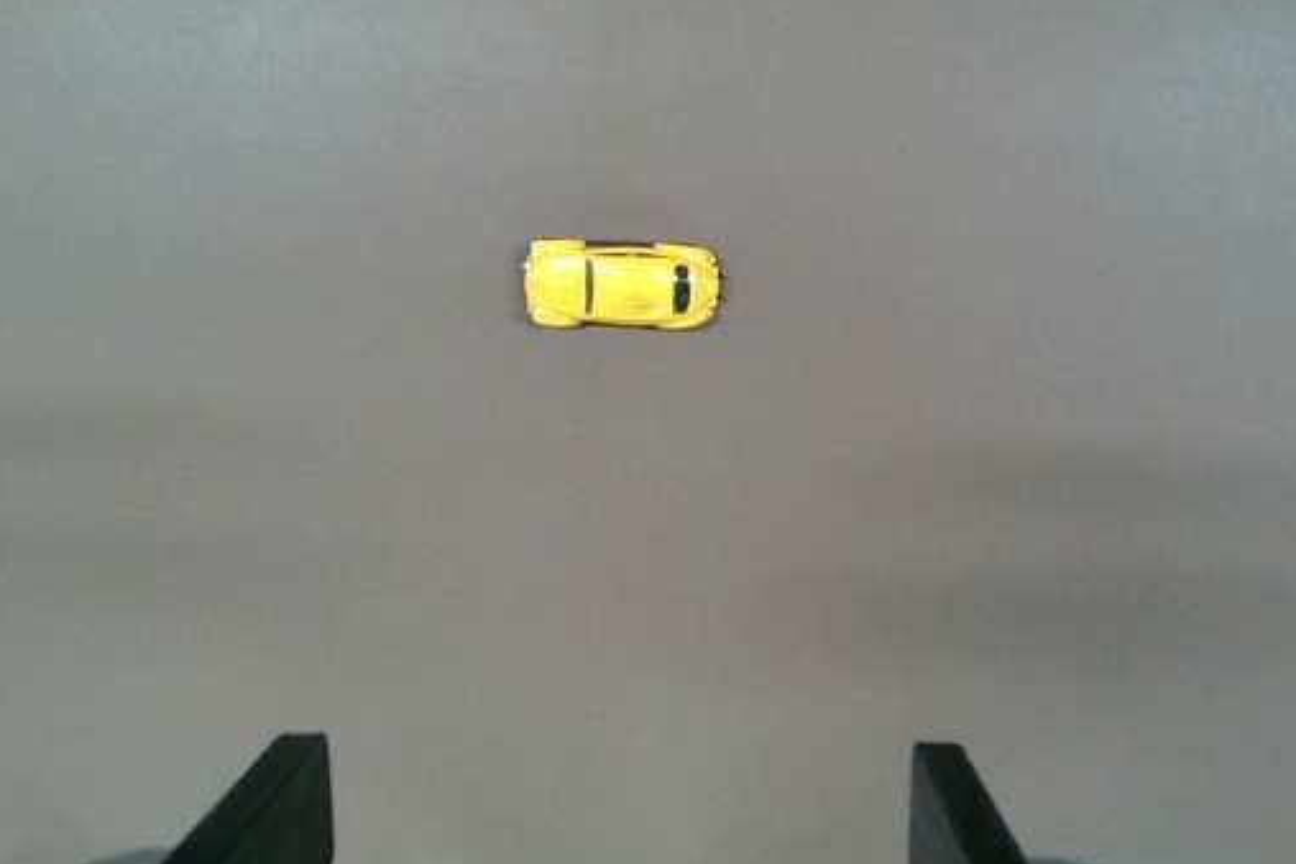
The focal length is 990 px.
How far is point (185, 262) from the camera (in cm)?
55.7
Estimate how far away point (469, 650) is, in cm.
60.7
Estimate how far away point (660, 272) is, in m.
0.522
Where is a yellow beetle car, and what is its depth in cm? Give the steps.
Position in the image: (622, 285)
Edges: (522, 282), (721, 287)
Size in pixels = sqrt((721 - 522)^2 + (287 - 282)^2) = 199 px
True size: about 10.8 cm
Depth = focal length * true size / size in pixels = 990 * 10.8 / 199 = 53.7 cm
